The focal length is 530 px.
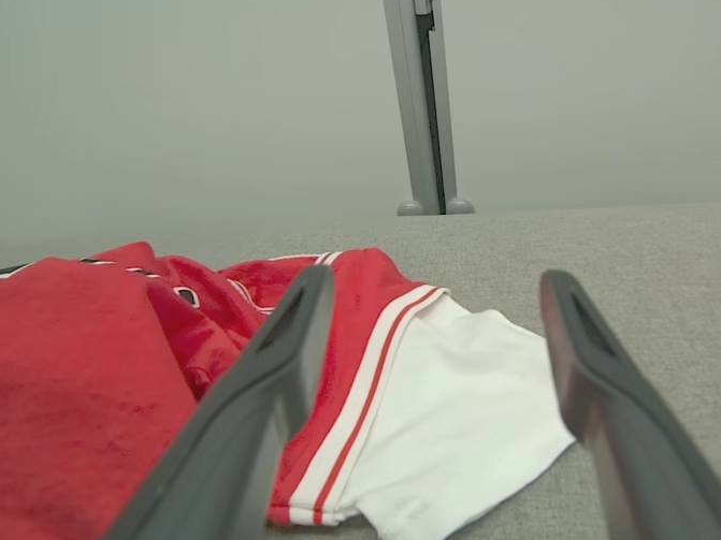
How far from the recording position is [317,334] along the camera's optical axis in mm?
94

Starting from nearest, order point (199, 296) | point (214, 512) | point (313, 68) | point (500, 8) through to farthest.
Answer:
point (214, 512) → point (199, 296) → point (500, 8) → point (313, 68)

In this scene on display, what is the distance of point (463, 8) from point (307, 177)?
0.316m

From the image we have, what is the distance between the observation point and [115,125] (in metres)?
0.805

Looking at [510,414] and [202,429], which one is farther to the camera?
[510,414]

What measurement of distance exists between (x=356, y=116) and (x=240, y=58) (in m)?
0.166

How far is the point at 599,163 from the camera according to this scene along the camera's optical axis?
2.124 ft

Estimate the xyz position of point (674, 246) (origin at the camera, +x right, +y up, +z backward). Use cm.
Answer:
(21.6, 1.6, -33.3)

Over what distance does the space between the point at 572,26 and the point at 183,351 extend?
0.558 metres

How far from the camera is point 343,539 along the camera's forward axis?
0.678 ft

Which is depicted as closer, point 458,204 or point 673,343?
point 673,343

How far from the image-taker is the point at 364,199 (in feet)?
2.511

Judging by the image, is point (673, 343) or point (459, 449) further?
point (673, 343)

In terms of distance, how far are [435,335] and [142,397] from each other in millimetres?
139

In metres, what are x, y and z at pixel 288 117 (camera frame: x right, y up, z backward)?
(-0.097, 0.209, -0.729)

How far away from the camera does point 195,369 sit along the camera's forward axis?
0.784ft

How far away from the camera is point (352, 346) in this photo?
27.5 centimetres

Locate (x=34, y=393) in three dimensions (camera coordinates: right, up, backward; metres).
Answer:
(-0.122, -0.046, -0.216)

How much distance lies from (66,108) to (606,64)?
0.751 m

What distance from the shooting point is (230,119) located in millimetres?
753

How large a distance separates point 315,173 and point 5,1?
46.5 centimetres

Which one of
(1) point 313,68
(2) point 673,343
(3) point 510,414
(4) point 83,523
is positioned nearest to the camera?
(4) point 83,523

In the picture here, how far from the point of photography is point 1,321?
0.777 ft
